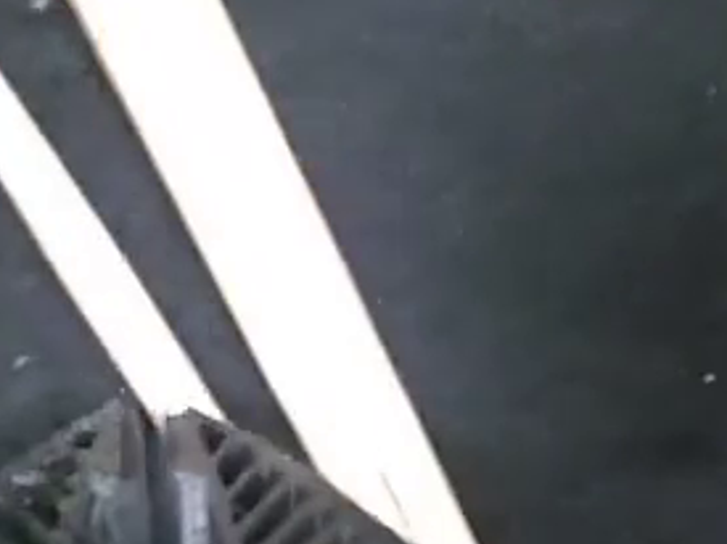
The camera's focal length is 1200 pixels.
Depth of the wider chopstick at [175, 96] from the viewer?
Options: 0.253 meters | 0.123 meters
Answer: 0.123 meters
The thin chopstick at [70, 236] and the wider chopstick at [175, 96]: distance? Answer in metres.
Answer: 0.020 meters
Along the viewing direction, how far away is the thin chopstick at [70, 236]?
Options: 0.247 meters | 0.128 meters
Answer: 0.128 meters
What distance separates point [191, 35] from point [574, 392]?
Options: 0.061 meters | 0.024 meters | 0.039 meters
Answer: 0.061 meters
